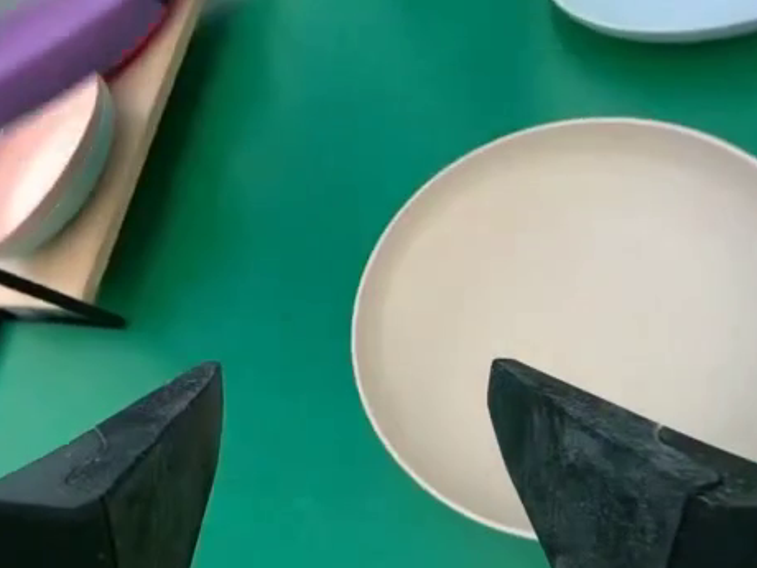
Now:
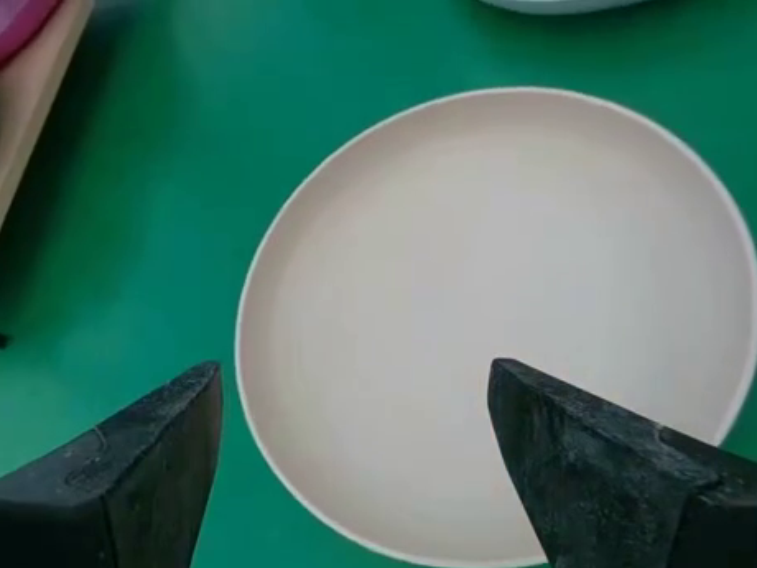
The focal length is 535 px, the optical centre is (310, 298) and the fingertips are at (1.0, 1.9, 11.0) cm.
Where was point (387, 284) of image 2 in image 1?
[488, 288]
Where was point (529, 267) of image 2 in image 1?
[624, 279]
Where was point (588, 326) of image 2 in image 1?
[682, 335]
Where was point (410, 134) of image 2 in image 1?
[512, 156]
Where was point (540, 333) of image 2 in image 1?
[635, 338]
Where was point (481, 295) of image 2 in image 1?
[578, 301]
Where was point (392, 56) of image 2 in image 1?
[487, 72]
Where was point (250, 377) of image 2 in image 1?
[365, 366]
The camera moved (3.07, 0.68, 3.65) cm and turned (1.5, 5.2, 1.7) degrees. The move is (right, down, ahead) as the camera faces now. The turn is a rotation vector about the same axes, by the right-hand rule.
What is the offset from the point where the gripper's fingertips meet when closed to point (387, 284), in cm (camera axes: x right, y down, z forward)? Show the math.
Match in image 1: (488, 288)
Lens distortion: small
Corrected for the turn = (488, 288) rotated by (-1.5, -5.2, -1.7) degrees = (435, 298)
Shift in x = 435 - 387 = 48 px
Pixels from centre = 435 - 310 = 125 px
Depth = (focal length * move right - pixels from centre * move ahead) / shift = (535 * 3.07 - 125 * 3.65) / 48 = (1642.45 - 456.25) / 48 = 1186.2 / 48 = 24.7 cm
Right of the camera = (x - centre x) * depth / focal length = (387 - 310) * 24.7 / 535 = 3.6 cm
Down from the camera = (y - centre y) * depth / focal length = (284 - 298) * 24.7 / 535 = -0.6 cm
From the fingertips = (right, down, depth) - fingertips = (3.6, -0.6, 24.7) - (1.0, 1.9, 11.0) = (2.6, -2.5, 13.7) cm
If I closed now, would that point be between the fingertips? no
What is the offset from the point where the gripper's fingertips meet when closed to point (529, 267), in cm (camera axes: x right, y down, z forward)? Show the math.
Match in image 1: (624, 279)
Lens distortion: small, but there's too little parallax to triangulate reliably
Depth by eye ≈ 22.1 cm
Right of the camera = (x - centre x) * depth / focal length = (529 - 310) * 22.1 / 535 = 9.0 cm
Down from the camera = (y - centre y) * depth / focal length = (267 - 298) * 22.1 / 535 = -1.3 cm
From the fingertips = (right, down, depth) - fingertips = (9.0, -1.3, 22.1) - (1.0, 1.9, 11.0) = (8.0, -3.2, 11.1) cm
If I closed now, would that point be between the fingertips? no
